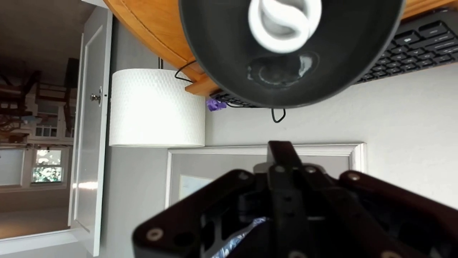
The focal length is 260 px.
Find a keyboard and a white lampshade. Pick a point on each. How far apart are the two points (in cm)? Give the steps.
Keyboard: pixel (414, 44), depth ≈ 29.9 cm
White lampshade: pixel (157, 107), depth ≈ 78.9 cm
Difference across the image ≈ 42.9 cm
Depth difference = 78.9 - 29.9 = 49.0 cm
Straight-line distance = √(difference across the image² + depth difference²) = √(42.9² + 49.0²) = 65.1 cm
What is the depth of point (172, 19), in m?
0.581
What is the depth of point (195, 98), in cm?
86.1
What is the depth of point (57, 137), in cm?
572.0
